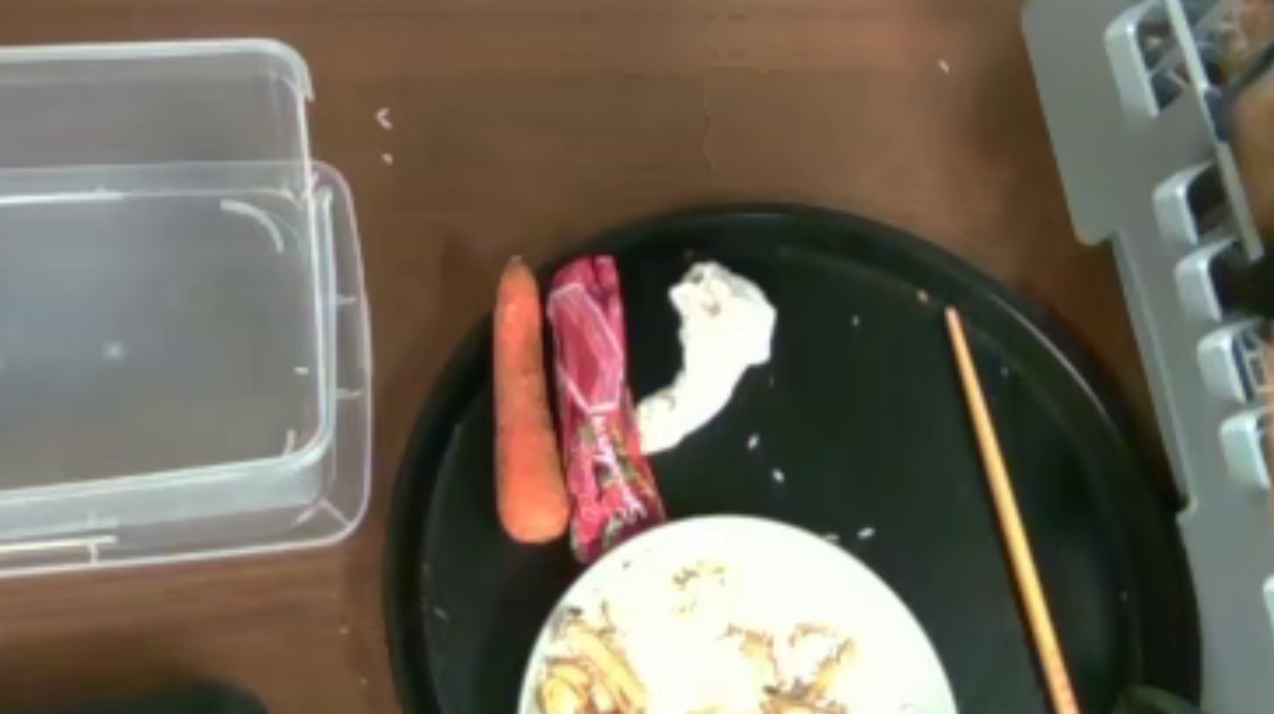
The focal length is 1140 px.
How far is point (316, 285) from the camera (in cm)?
46.3
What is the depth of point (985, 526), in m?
0.536
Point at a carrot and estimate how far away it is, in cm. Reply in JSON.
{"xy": [530, 470], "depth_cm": 48.9}
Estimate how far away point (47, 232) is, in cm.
53.5
